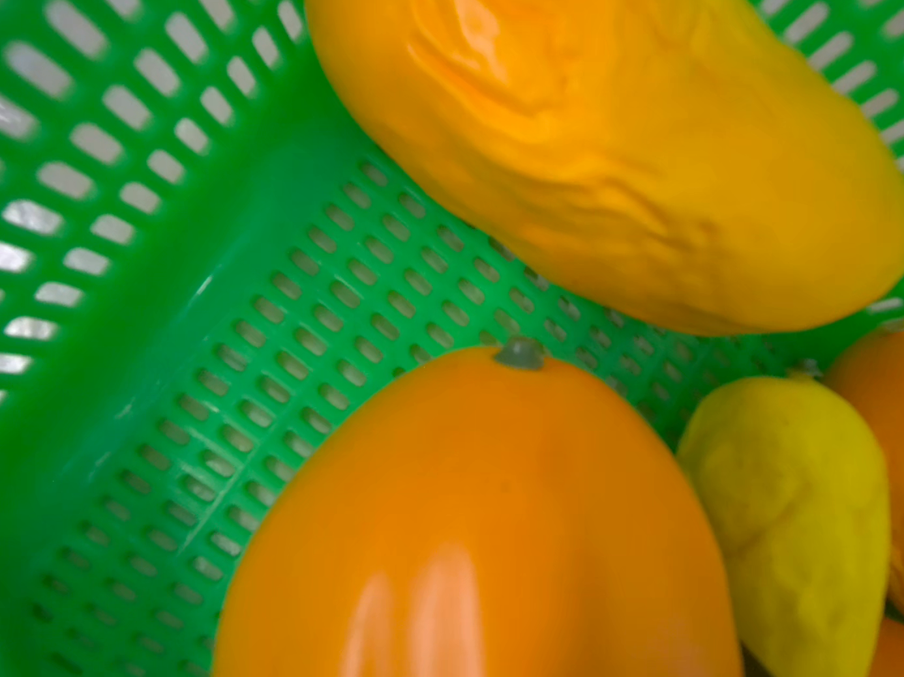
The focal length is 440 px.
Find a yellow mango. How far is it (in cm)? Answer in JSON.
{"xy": [619, 127], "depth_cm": 6.8}
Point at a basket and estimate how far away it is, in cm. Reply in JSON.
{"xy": [176, 265], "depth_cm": 10.8}
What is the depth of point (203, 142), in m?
0.10
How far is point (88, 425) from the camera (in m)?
0.11
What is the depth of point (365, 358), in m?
0.12
